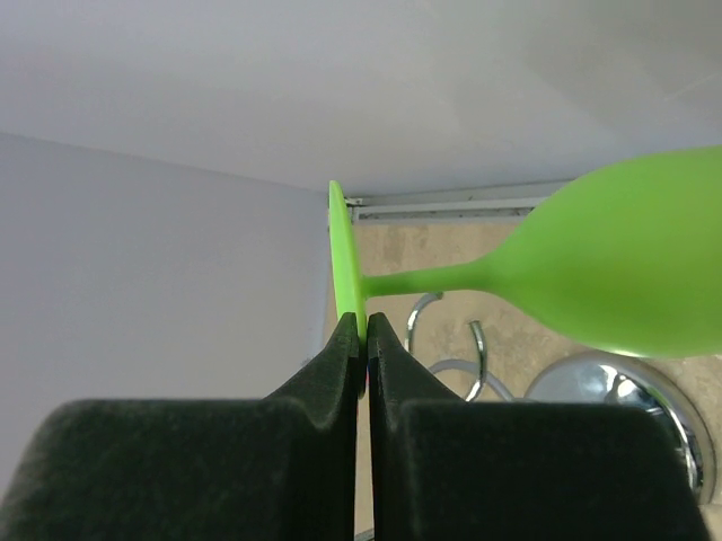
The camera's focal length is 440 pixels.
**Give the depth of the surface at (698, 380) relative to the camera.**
31.6 cm.

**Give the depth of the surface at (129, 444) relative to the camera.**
3.2 cm.

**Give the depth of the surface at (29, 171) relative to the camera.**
50.0 cm.

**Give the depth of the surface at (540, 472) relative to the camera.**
3.1 cm.

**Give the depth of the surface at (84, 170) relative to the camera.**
53.0 cm.

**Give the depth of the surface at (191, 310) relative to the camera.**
61.9 cm.

